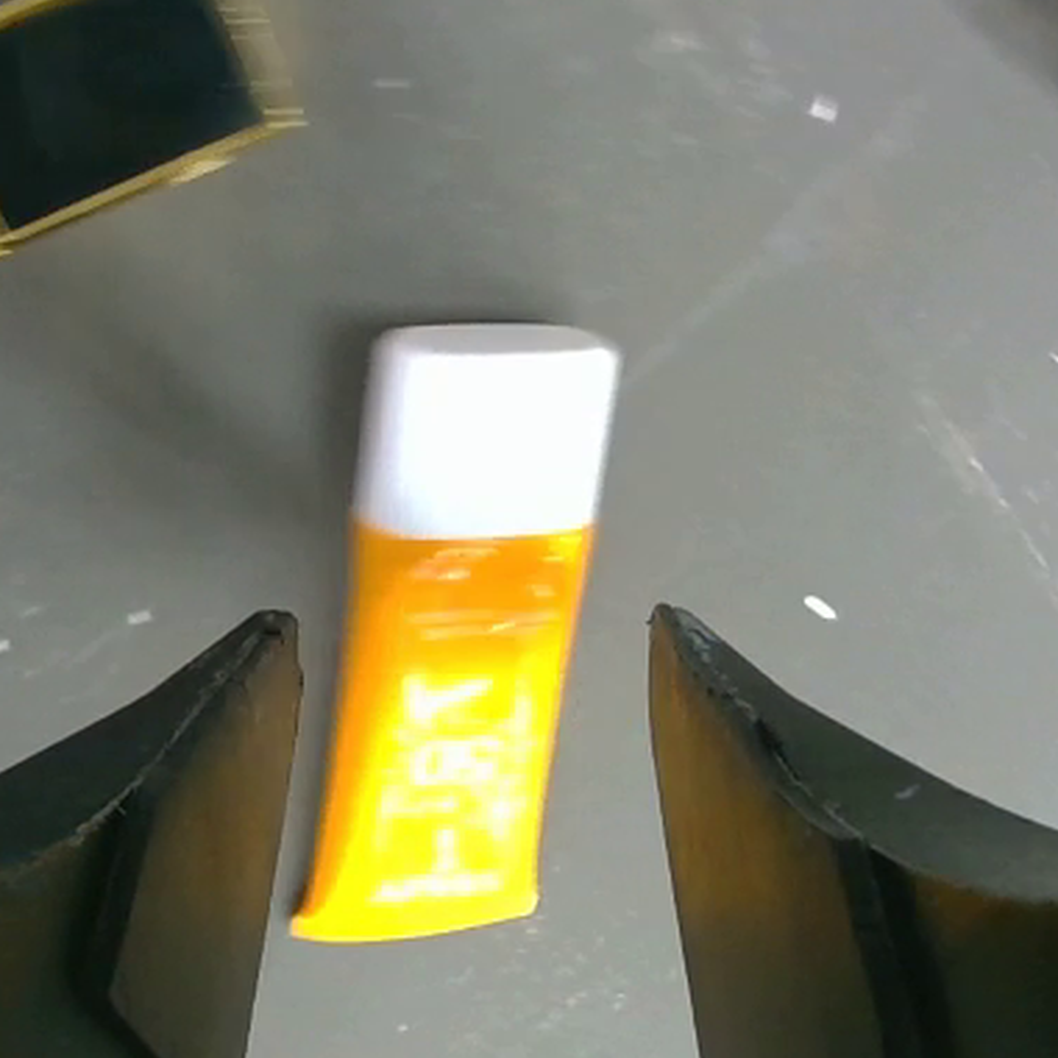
Q: If you slide a card upward over the picture from the bottom, which of the orange tube or the white cap at pixel [491, 419] disappears later?
A: the white cap
Q: With pixel rows counted downward from the top edge, which has the larger row number, the orange tube or the white cap at pixel [491, 419]?
A: the orange tube
